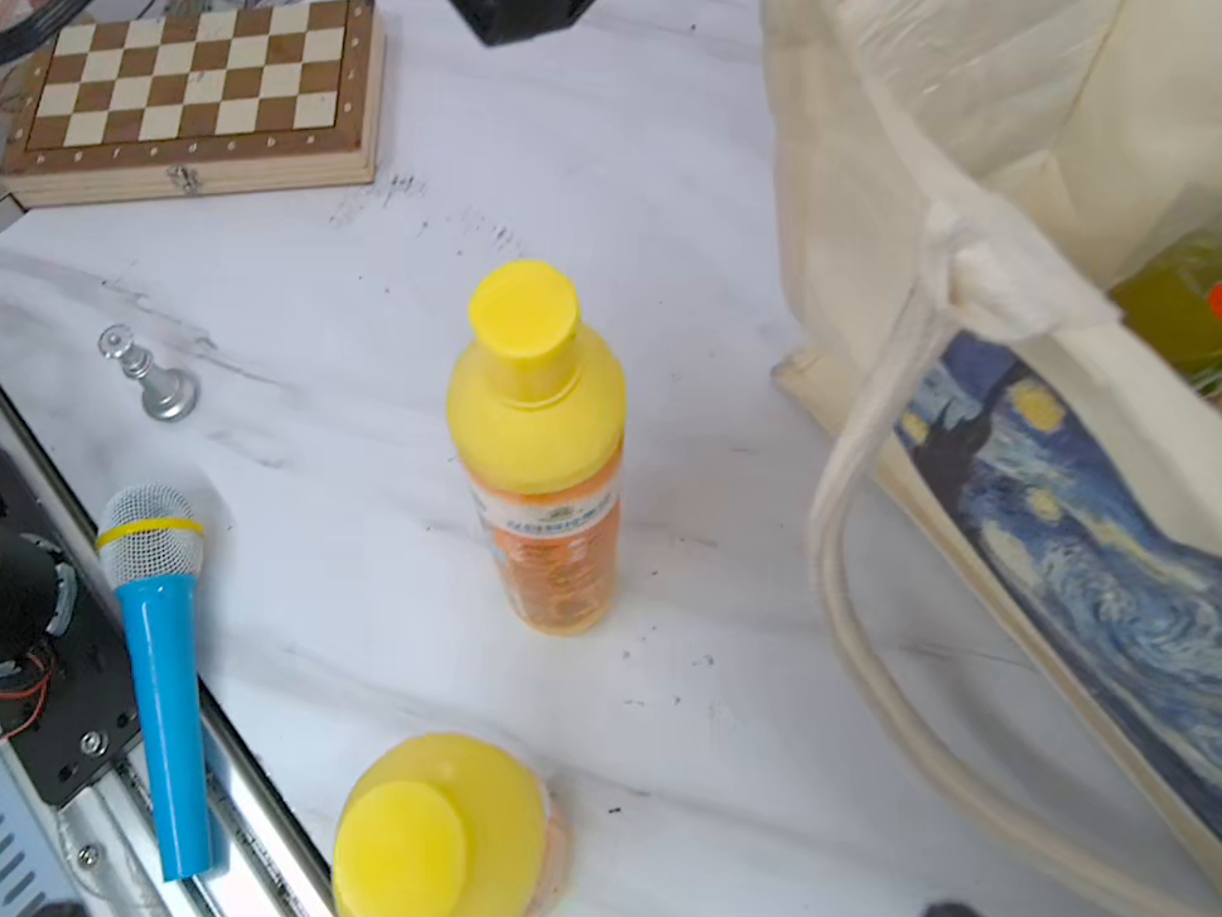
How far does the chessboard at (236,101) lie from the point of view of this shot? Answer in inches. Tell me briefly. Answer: The range from the camera to the chessboard at (236,101) is 21.3 in.
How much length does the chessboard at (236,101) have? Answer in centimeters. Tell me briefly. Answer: At its longest, the chessboard at (236,101) measures roughly 24.5 cm.
